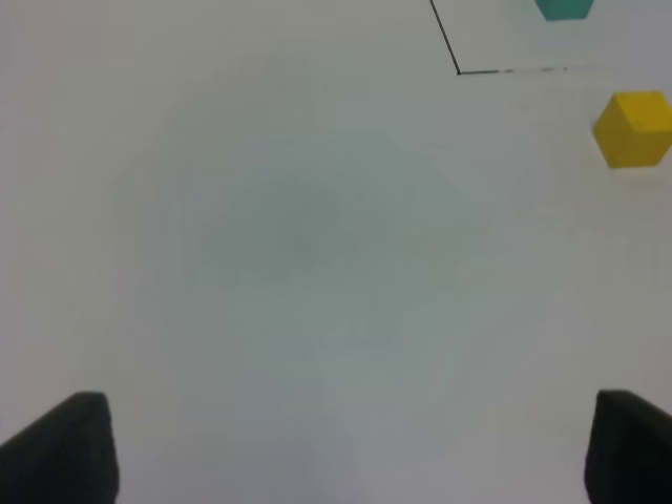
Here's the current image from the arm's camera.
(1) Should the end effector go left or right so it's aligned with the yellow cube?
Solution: right
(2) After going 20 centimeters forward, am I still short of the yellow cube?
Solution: yes
